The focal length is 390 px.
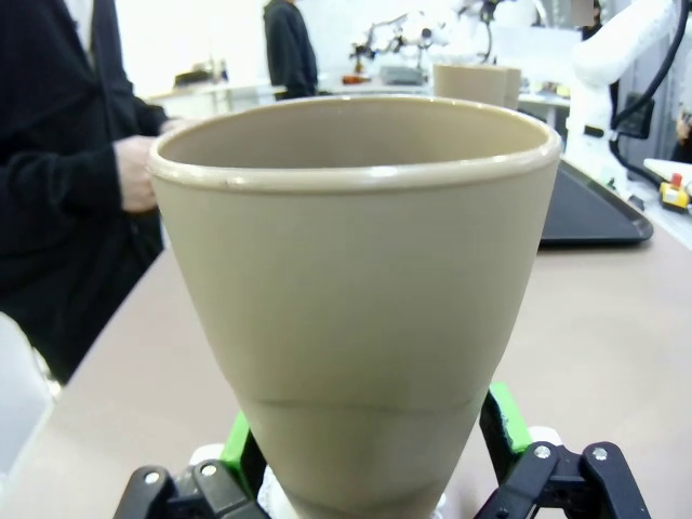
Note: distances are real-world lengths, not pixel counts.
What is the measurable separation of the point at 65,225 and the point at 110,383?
24.6cm

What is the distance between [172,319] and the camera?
28.4 cm

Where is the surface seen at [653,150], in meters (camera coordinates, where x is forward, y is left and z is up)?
(2.703, -2.819, 1.051)

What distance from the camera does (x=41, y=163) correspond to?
1.059 ft

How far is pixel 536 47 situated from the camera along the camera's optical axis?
6.259 feet

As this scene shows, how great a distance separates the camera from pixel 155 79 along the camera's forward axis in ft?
12.89

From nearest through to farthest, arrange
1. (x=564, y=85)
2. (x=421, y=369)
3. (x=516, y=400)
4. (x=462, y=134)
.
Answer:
1. (x=421, y=369)
2. (x=462, y=134)
3. (x=516, y=400)
4. (x=564, y=85)

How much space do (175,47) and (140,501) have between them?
5098 millimetres

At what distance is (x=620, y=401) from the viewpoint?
18.9 cm

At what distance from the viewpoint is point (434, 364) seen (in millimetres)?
64

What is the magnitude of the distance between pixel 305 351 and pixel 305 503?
0.07 metres

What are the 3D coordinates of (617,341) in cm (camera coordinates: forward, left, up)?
(23.5, -19.8, -5.5)

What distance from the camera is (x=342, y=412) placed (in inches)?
2.71

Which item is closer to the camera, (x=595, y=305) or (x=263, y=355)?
(x=263, y=355)

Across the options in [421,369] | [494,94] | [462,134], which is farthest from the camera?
[494,94]

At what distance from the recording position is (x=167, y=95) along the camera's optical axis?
3.64 m

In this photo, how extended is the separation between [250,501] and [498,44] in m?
2.71

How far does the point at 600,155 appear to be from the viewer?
799 mm

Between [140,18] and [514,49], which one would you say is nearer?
[514,49]

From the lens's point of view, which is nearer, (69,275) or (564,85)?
(69,275)

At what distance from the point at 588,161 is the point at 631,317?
726mm

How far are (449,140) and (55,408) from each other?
0.905 ft

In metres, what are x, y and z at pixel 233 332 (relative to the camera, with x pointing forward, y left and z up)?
(0.064, 0.019, -0.011)
